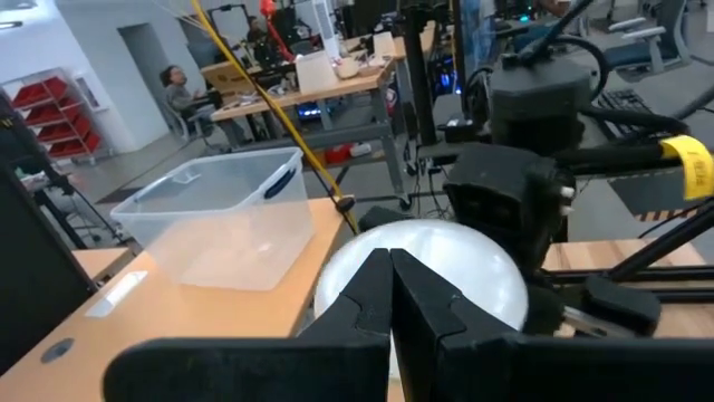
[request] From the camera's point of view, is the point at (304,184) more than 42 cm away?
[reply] Yes
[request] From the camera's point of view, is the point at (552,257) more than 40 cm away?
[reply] Yes
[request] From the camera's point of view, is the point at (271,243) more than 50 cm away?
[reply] Yes
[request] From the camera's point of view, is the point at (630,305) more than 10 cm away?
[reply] Yes
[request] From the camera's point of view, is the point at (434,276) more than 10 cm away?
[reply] No
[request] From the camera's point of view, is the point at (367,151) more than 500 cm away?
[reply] No
